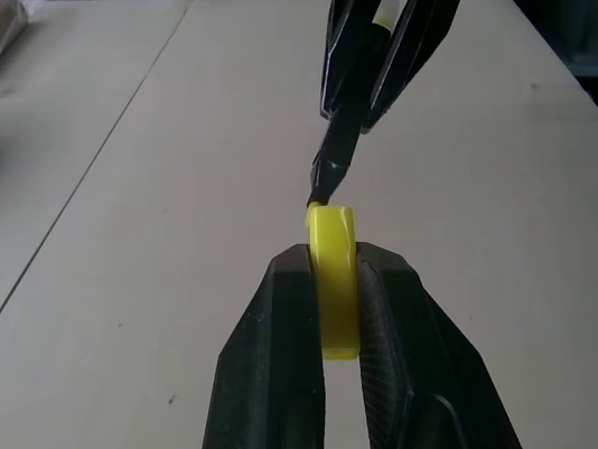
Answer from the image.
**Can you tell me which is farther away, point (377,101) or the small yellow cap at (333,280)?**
Probably point (377,101).

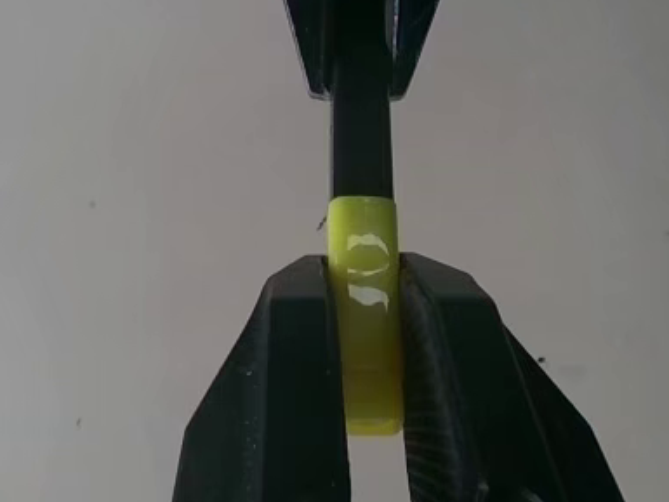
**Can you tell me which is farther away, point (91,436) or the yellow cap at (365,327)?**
Probably point (91,436).

